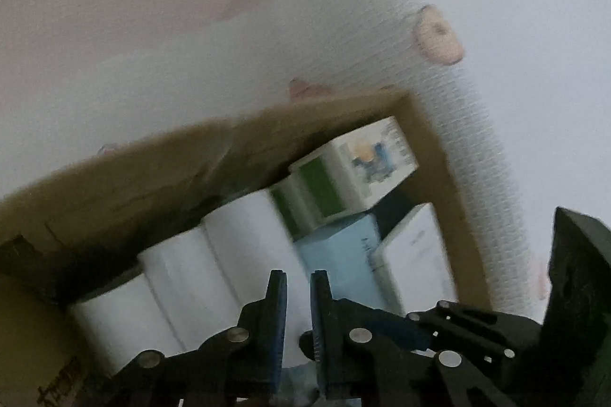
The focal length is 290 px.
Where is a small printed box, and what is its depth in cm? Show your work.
Location: (356, 168)
Endpoints: (339, 137), (373, 205)
Apparent size = √((373 - 339)² + (205 - 137)²) = 76 px
Real size ≈ 4.6 cm
Distance = focal length · real size / apparent size = 290 · 4.6 / 76 = 17.6 cm
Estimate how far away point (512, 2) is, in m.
0.18
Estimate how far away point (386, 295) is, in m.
0.19
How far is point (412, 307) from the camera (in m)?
0.20
